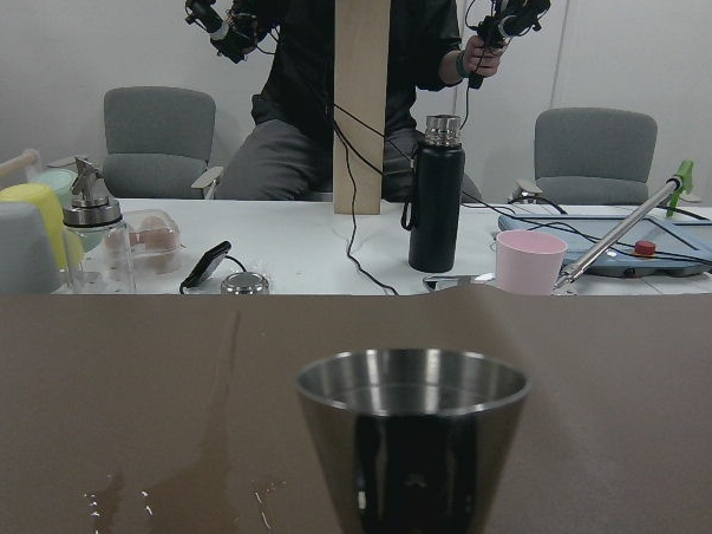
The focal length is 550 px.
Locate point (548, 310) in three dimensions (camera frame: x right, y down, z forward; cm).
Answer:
(17.1, 3.8, 48.7)

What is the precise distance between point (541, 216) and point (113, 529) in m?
0.908

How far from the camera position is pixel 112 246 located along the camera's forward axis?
53.3cm

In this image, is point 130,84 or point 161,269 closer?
point 161,269

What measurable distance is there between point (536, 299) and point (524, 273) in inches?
3.35

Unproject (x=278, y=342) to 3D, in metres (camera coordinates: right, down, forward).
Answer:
(-0.060, 0.058, 0.421)

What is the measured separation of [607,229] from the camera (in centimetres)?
95.4

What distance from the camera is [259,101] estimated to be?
58.18 inches

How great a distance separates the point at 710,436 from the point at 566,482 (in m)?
0.112

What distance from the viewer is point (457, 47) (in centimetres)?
142.0

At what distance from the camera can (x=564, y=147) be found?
1993 mm

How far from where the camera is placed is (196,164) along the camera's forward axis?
6.720 ft

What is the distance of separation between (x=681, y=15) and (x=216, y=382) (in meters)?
2.600

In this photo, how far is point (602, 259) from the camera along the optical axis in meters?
0.818

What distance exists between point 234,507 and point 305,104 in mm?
1218

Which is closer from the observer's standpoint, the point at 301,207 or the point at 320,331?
the point at 320,331

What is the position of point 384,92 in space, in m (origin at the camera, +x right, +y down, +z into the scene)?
(0.053, -0.322, 1.020)

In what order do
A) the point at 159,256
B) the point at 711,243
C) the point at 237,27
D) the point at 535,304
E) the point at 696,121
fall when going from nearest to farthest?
1. the point at 535,304
2. the point at 159,256
3. the point at 711,243
4. the point at 237,27
5. the point at 696,121

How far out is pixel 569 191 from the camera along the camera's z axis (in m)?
1.997

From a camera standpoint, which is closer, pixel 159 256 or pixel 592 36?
pixel 159 256

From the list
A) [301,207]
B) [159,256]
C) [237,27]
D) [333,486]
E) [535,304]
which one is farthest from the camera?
[237,27]

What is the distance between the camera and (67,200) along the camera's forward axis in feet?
1.997

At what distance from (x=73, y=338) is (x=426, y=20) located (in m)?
1.218
